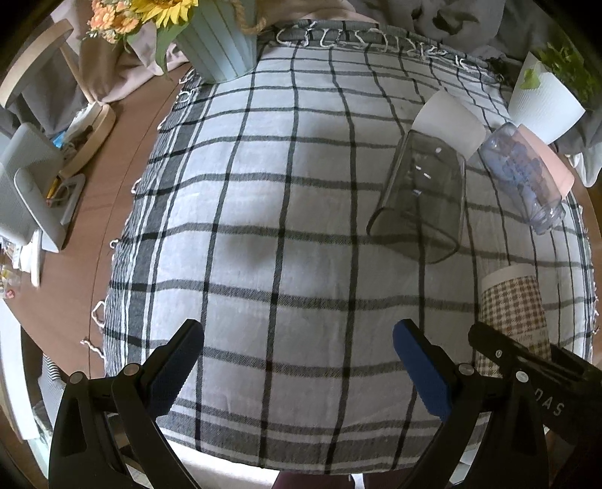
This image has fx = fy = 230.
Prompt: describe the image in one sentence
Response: A two-jawed gripper hovers over a table with a black and white checked cloth, with several cups on the right and a bucket of flowers at the top left.

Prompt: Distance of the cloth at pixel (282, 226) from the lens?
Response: 19.1cm.

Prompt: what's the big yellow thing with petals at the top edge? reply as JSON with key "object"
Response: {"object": "sunflower"}

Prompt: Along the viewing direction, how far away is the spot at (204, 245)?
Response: 19.2cm.

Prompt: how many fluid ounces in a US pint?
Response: There are 16 US fluid ounces in a US pint.

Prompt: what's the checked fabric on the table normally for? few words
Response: Covering and protecting a table

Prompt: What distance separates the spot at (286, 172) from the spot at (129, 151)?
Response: 25.7cm.

